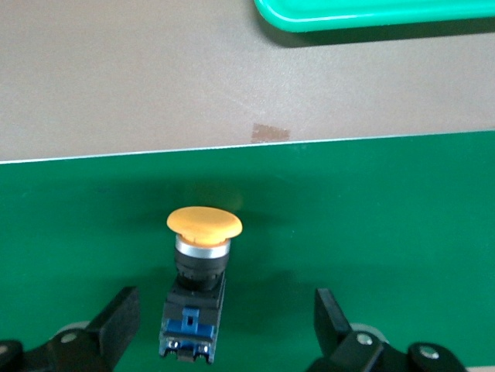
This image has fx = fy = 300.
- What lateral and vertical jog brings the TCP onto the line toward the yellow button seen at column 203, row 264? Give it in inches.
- Left by 0.5in, then up by 0.9in
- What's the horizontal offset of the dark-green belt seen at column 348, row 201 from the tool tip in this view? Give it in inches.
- Right by 2.7in
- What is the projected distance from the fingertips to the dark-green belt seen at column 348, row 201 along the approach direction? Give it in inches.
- 0.6in
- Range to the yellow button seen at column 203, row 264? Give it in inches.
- 5.9in
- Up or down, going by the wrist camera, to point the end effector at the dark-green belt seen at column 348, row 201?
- Up
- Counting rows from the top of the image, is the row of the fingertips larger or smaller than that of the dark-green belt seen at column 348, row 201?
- Larger
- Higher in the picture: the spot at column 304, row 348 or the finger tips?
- The finger tips
